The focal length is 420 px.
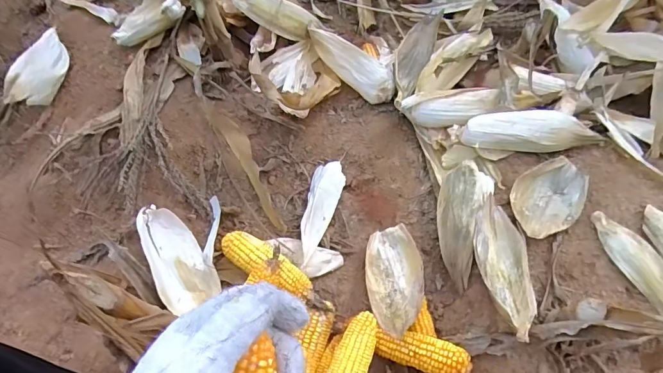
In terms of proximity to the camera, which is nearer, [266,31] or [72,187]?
[72,187]

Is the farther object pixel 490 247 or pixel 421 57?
pixel 421 57

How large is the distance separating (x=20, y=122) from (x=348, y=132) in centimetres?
67.4

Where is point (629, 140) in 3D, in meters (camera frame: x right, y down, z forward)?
(0.525, -0.082, 0.744)

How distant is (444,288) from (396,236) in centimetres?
11.0

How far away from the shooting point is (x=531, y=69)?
799 mm

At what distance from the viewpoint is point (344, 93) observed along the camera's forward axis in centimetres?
87.1

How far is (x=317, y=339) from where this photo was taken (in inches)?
24.10

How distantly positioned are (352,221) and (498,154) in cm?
28.7

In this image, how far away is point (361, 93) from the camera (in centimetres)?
84.2

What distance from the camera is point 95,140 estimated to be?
0.737 metres

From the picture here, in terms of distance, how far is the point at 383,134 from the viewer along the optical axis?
81.0 centimetres

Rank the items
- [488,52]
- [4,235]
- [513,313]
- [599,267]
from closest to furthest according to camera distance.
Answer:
[513,313] < [599,267] < [4,235] < [488,52]

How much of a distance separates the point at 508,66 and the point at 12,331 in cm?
91.6

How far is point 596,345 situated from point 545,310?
0.072m

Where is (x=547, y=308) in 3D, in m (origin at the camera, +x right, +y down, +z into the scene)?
(0.295, 0.167, 0.579)

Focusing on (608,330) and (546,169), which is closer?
(608,330)

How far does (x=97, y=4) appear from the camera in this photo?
1.035 metres

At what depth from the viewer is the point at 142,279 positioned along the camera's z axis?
596 mm

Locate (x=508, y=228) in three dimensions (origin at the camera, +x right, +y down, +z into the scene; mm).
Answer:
(268, 64, 641)

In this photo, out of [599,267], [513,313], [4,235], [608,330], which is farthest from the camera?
[4,235]

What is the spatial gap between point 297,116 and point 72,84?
0.500 m

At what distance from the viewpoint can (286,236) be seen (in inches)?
27.73
